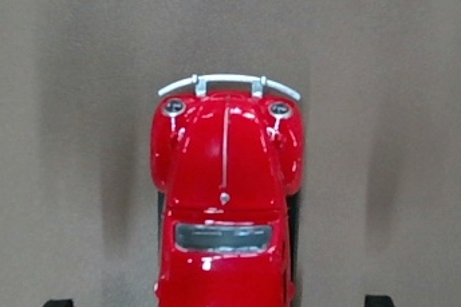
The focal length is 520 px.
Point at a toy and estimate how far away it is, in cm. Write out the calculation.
Location: (225, 148)
Edges: (160, 251), (294, 251)
Apparent span = 294 − 160 = 134 px
Physical span ≈ 3.9 cm
Depth = focal length × physical span / apparent span = 520 × 3.9 / 134 = 15.1 cm
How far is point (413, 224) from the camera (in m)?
0.175
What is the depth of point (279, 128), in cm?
15.6
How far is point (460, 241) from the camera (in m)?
0.176
